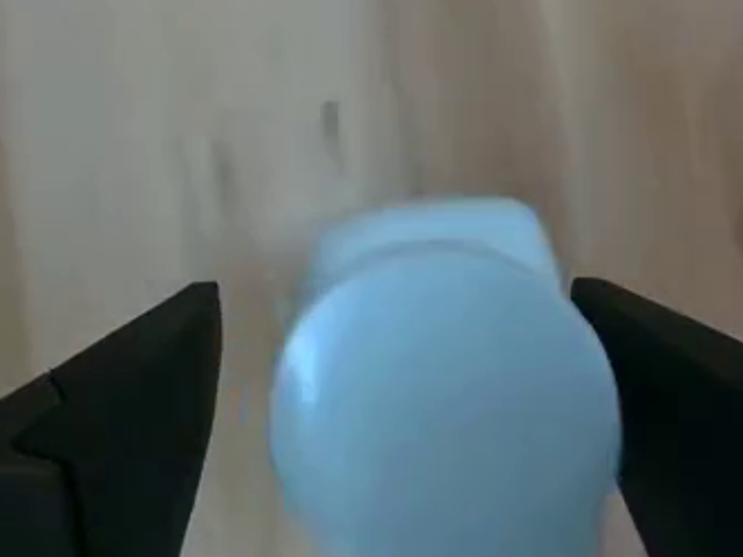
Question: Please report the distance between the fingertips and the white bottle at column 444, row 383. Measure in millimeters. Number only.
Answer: 32

